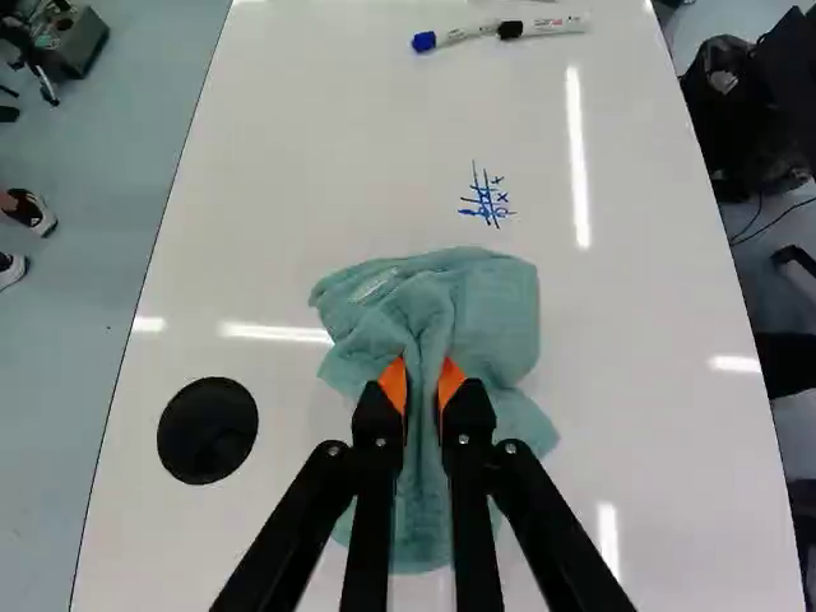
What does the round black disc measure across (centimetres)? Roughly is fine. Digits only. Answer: 9
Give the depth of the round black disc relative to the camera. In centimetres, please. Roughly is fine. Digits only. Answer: 27
